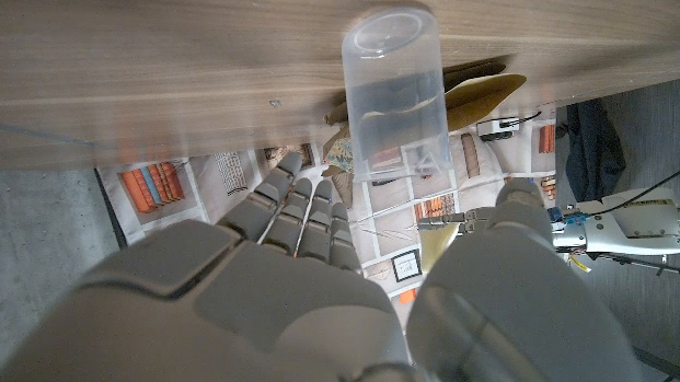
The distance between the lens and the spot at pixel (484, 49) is 23.3 cm.
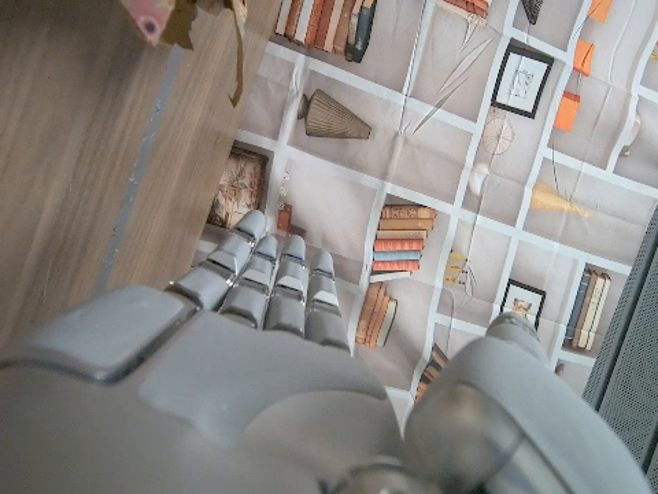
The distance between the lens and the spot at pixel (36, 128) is 16.4 cm.
